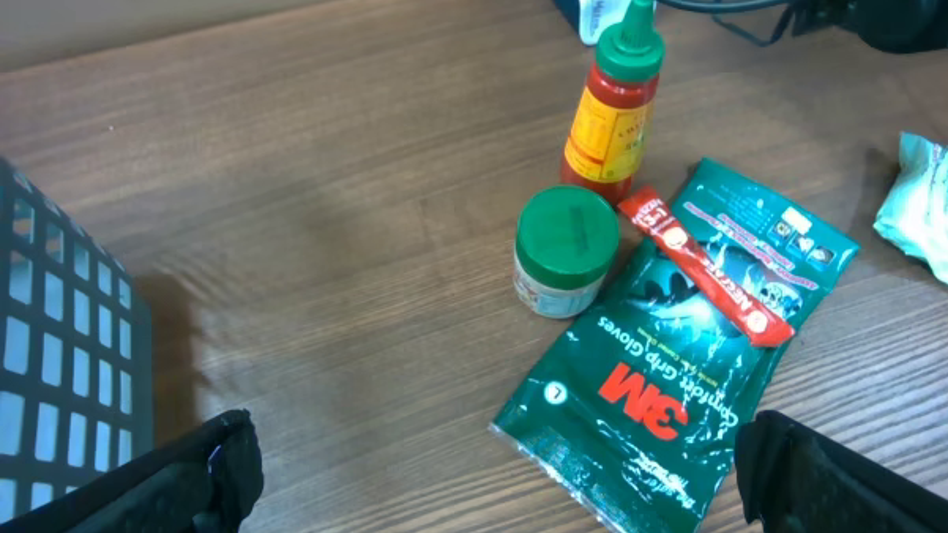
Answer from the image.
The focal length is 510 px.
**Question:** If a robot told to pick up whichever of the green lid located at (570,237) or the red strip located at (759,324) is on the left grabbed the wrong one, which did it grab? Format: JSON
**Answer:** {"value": "the red strip"}

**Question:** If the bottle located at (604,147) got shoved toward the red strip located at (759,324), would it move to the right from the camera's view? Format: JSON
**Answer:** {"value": "yes"}

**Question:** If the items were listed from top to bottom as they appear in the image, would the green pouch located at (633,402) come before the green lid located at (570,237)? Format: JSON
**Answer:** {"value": "no"}

